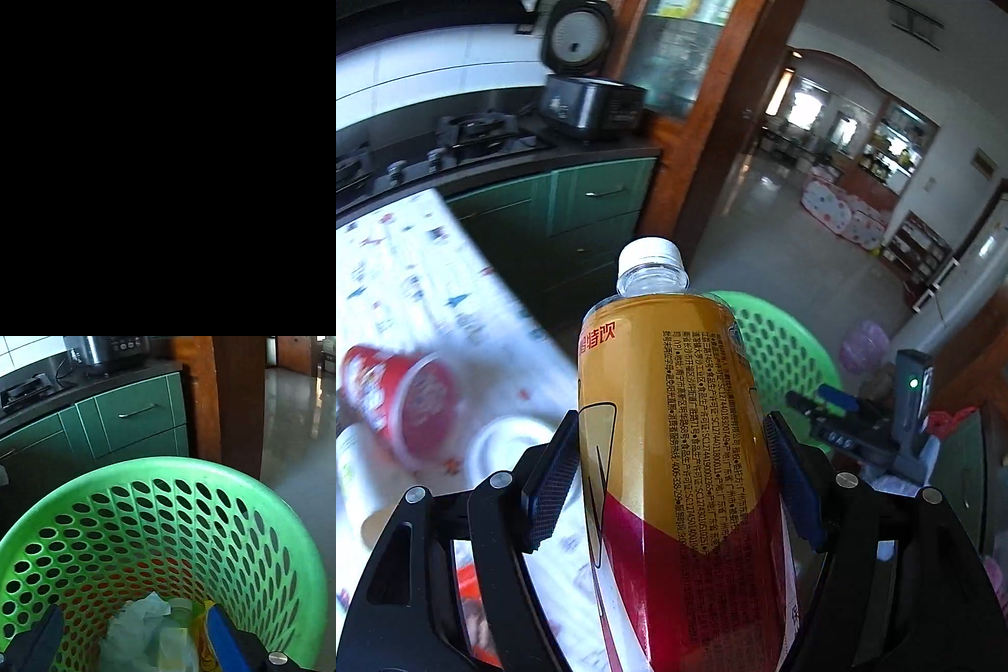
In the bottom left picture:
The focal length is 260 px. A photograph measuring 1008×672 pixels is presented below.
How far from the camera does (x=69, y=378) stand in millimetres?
890

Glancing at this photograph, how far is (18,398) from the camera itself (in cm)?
77.3

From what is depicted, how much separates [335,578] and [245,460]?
0.657 metres

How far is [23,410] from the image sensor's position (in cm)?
65.6

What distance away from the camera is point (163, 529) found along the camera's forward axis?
0.312 metres

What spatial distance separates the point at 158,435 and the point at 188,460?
69.8cm

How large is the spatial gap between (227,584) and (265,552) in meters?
0.097

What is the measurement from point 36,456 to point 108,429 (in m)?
0.247

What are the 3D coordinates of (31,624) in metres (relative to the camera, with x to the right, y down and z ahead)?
(-0.124, 0.109, 0.195)

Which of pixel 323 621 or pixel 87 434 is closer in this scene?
pixel 323 621

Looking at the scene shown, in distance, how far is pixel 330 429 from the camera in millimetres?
2096

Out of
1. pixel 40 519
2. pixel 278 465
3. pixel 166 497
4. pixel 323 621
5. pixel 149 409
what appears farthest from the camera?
pixel 278 465

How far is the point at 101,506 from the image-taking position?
0.914 feet

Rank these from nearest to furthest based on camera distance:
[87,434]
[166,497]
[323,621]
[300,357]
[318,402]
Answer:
1. [323,621]
2. [166,497]
3. [87,434]
4. [318,402]
5. [300,357]

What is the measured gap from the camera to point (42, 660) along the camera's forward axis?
0.071 metres

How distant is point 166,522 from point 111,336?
70.7 centimetres

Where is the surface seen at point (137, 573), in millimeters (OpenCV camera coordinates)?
(-41, 94, 343)

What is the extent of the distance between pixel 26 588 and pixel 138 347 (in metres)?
0.825

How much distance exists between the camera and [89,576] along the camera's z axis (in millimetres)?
299

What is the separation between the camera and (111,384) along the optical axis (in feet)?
2.434

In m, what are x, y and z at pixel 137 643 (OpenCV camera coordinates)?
(-0.036, 0.176, 0.294)

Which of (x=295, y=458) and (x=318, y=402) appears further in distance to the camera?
(x=318, y=402)
